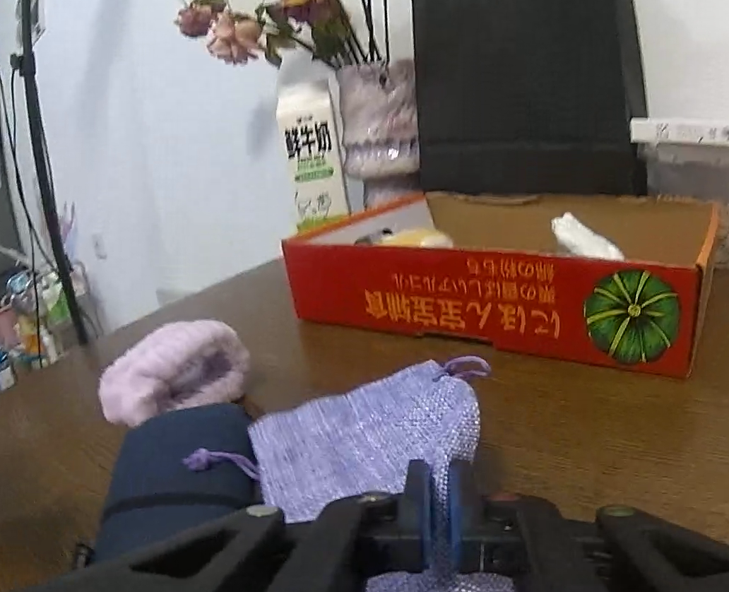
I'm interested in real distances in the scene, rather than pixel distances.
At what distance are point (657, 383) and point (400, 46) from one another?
2.001 feet

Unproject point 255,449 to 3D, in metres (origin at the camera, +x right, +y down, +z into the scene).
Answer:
(-0.048, 0.065, 0.217)

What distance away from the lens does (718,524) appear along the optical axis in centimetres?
16.0

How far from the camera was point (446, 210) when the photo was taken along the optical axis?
59.3 cm

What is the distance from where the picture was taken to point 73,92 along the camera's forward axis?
4.788ft

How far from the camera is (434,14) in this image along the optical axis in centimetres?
54.7

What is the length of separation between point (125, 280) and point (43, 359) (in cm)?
54.0

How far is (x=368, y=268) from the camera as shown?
1.280ft

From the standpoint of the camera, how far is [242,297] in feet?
1.892

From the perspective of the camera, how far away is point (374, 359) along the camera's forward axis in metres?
0.365

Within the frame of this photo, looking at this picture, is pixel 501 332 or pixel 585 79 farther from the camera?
pixel 585 79

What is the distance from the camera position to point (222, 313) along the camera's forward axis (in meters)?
0.530

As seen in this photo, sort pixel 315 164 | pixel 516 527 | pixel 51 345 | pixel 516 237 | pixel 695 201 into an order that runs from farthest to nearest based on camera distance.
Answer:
pixel 51 345 > pixel 315 164 > pixel 516 237 > pixel 695 201 > pixel 516 527

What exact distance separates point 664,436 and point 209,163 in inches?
41.06

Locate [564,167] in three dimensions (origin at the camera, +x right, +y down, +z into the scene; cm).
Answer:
(20.0, -13.5, 49.9)

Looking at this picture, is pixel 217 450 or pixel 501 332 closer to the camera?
pixel 217 450

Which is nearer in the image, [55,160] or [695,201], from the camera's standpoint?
[695,201]

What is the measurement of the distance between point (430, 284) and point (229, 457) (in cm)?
20.1

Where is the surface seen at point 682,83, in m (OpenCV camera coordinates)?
(0.348, -0.254, 0.483)

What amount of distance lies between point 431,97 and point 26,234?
245.1 cm

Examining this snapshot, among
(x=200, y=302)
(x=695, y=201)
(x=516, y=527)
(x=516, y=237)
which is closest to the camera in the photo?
(x=516, y=527)

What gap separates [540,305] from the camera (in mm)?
312

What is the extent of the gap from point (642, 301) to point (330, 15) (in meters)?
0.498
